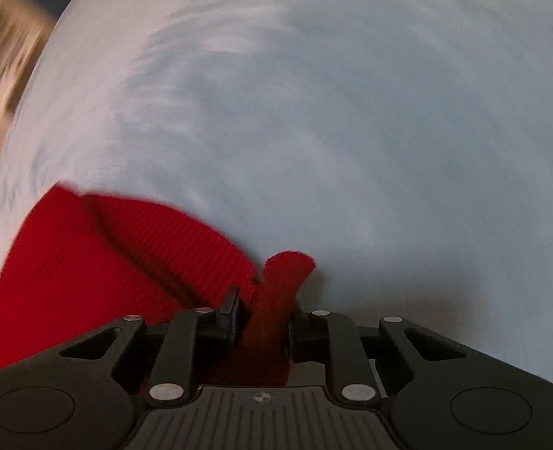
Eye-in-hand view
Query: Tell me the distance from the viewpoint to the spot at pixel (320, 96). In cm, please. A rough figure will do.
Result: Depth: 23 centimeters.
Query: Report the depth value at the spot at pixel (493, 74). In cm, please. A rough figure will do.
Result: Its depth is about 18 centimeters.
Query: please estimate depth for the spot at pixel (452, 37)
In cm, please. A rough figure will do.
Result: Somewhere near 20 centimeters.
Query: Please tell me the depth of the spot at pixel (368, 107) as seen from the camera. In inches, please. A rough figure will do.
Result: Its depth is about 8 inches.
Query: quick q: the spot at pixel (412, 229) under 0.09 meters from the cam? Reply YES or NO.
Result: NO
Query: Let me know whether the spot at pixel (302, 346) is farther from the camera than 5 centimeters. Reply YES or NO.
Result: YES
